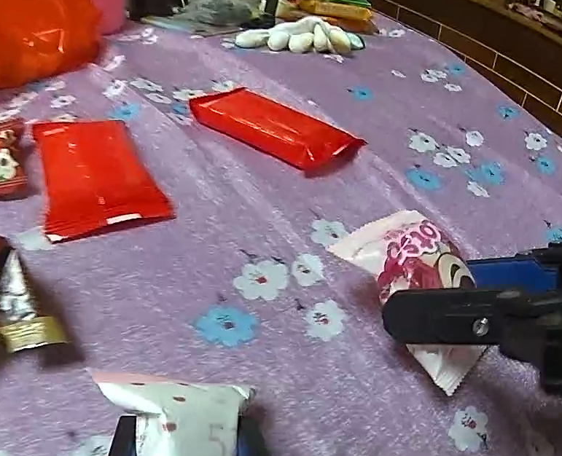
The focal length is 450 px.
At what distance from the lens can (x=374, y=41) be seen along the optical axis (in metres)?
0.549

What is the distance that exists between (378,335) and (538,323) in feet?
0.284

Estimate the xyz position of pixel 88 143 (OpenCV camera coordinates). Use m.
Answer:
(-0.110, -0.054, 0.247)

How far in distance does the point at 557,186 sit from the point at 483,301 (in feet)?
0.927

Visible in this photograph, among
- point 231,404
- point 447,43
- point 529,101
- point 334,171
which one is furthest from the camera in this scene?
point 447,43

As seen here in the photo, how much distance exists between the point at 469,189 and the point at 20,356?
28.8 centimetres

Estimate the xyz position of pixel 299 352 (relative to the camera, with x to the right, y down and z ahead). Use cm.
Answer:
(0.8, 4.7, 16.9)

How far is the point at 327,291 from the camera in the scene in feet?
0.651

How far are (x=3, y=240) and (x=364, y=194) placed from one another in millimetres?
196

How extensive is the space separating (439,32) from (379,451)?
1.238m

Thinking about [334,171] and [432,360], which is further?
[334,171]

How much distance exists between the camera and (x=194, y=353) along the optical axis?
6.32 inches

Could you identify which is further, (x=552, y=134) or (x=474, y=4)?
(x=474, y=4)

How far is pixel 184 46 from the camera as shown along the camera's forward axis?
425 mm

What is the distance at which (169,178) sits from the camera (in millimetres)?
248

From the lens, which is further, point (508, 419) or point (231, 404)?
point (508, 419)

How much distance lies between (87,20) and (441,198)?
1.124 feet

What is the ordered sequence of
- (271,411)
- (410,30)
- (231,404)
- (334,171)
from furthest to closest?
(410,30), (334,171), (271,411), (231,404)

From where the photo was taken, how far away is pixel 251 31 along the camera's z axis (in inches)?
18.23

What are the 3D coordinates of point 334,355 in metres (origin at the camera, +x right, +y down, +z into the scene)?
(0.022, 0.049, 0.171)

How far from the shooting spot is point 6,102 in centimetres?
31.4

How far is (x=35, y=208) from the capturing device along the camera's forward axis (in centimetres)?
21.3

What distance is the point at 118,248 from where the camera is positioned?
7.82 inches
